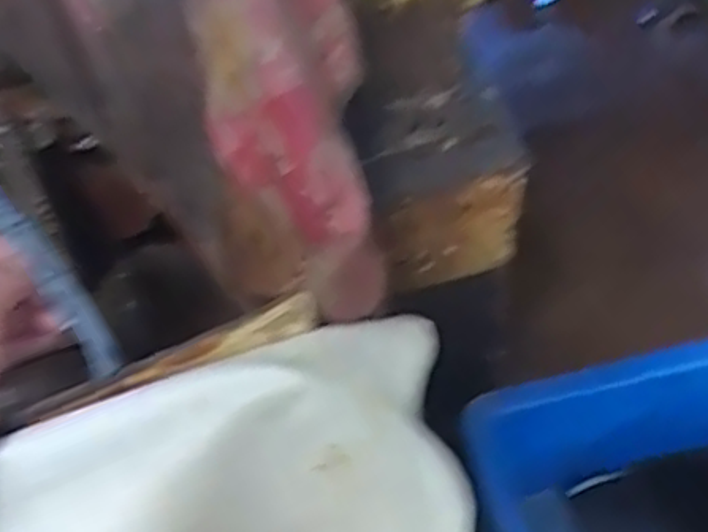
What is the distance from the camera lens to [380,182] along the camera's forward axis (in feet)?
2.67

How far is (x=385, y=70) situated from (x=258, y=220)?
0.876ft

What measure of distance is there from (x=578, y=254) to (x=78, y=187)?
1.86 meters

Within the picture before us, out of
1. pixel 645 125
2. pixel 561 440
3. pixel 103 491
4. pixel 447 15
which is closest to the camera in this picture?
pixel 103 491

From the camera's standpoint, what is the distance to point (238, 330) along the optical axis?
50.4 cm

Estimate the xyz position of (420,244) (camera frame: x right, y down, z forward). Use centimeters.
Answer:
(6.3, -2.0, 85.8)

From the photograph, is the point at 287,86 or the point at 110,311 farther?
the point at 110,311

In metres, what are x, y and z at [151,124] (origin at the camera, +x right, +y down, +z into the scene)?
(-0.139, -0.097, 0.633)

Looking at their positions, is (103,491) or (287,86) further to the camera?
(287,86)

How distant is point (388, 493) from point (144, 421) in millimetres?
137

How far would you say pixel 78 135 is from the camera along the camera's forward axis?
640 millimetres

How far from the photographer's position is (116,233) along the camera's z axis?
0.72 meters

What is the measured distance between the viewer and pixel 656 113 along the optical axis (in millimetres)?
2216

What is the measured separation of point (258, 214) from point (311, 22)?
13.1cm

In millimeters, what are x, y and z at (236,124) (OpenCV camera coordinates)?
(-72, -88, 567)

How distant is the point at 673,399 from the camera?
1.971 feet

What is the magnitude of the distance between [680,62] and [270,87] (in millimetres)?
1831

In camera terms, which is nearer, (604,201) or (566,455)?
(566,455)

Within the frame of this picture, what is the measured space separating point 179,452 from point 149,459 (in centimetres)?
1.7

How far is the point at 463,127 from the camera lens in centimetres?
80.2

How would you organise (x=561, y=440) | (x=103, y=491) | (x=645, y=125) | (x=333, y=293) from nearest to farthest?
(x=103, y=491)
(x=333, y=293)
(x=561, y=440)
(x=645, y=125)

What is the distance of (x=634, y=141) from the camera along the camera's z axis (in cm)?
226.1

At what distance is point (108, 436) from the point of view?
1.588 ft
